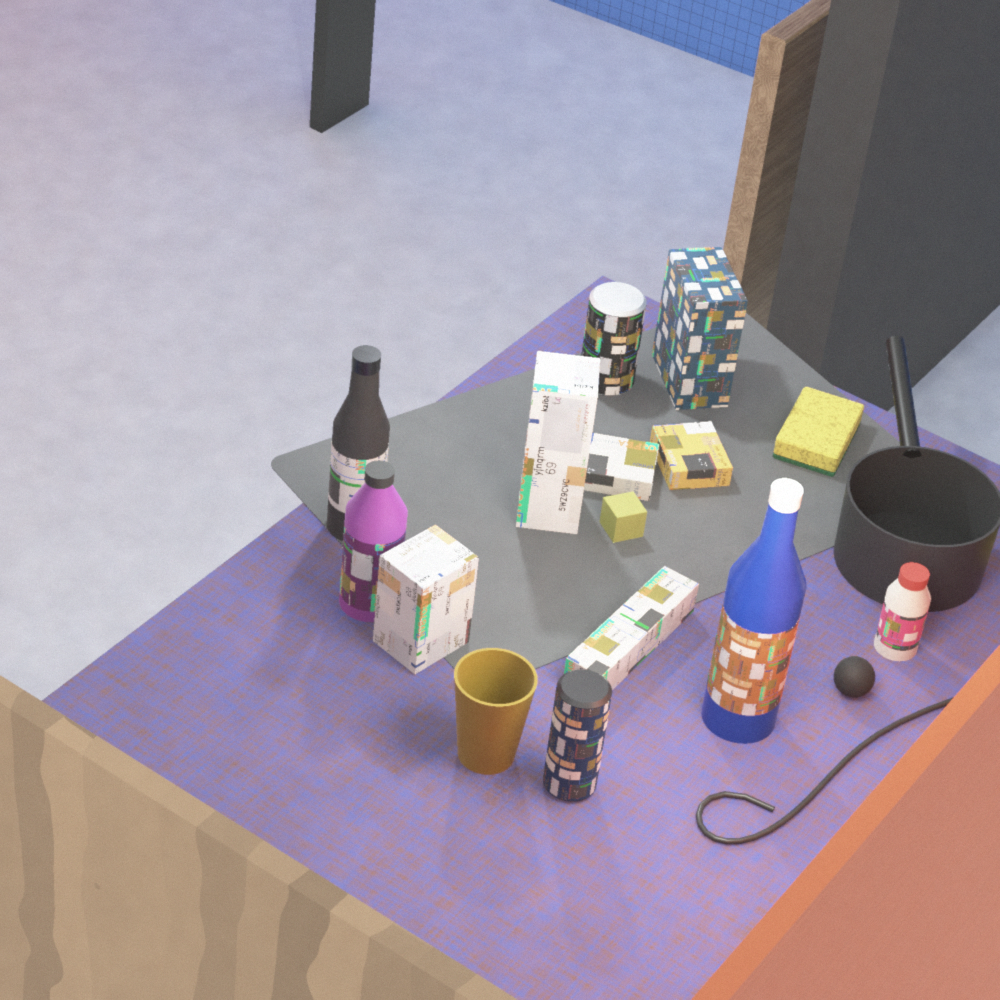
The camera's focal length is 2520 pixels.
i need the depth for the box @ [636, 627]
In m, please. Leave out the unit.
2.58
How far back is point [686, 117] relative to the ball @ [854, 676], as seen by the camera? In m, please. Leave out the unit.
2.69
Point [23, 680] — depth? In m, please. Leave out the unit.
3.80
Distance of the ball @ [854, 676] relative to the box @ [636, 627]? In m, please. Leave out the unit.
0.23
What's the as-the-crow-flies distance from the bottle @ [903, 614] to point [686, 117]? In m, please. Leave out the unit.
2.81
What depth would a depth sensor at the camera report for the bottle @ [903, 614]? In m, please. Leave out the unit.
2.60
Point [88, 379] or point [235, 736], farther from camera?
point [88, 379]
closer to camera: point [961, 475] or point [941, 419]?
point [961, 475]
